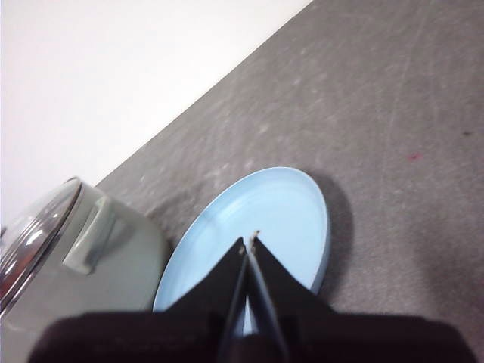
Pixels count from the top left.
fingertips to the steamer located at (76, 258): Left 5.7 inches; down 3.8 inches; forward 5.3 inches.
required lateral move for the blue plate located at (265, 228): Right.
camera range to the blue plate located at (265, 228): 12.9 inches.
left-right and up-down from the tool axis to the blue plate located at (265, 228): Right 0.7 inches; down 3.5 inches.
